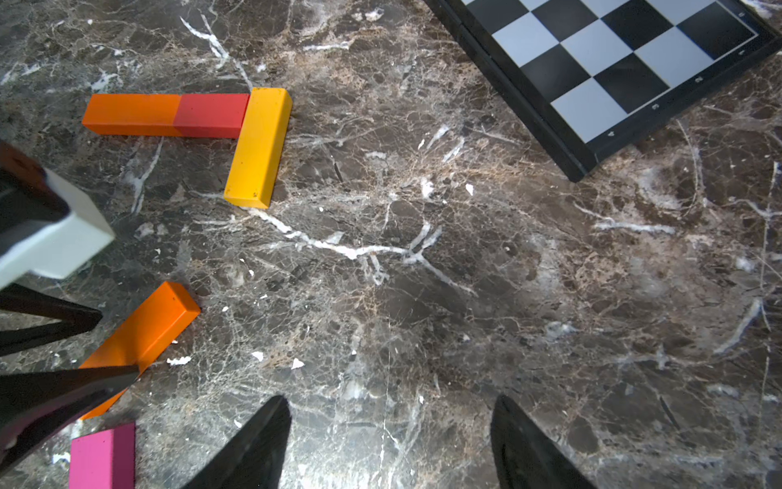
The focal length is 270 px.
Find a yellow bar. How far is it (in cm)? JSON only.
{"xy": [258, 148], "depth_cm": 20.8}
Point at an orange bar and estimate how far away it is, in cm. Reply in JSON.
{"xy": [131, 114], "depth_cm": 23.0}
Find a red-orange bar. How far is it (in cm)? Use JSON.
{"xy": [211, 117], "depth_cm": 22.0}
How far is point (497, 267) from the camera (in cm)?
18.4
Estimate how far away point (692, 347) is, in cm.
16.2
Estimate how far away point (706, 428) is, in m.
0.152
